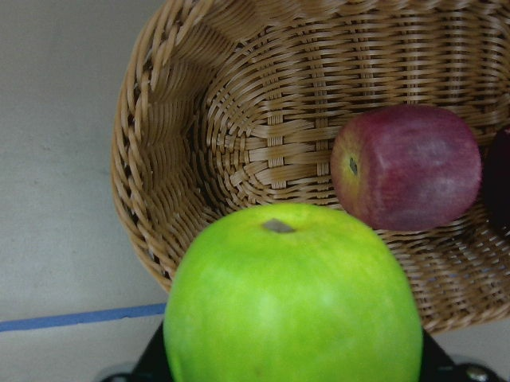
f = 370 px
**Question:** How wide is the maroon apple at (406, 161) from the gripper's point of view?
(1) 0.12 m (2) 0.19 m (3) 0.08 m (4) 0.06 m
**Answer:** 3

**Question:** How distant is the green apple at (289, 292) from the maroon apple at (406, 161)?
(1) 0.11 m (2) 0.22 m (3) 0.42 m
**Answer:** 1

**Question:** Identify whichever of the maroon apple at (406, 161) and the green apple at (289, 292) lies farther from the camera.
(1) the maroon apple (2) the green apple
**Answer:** 1

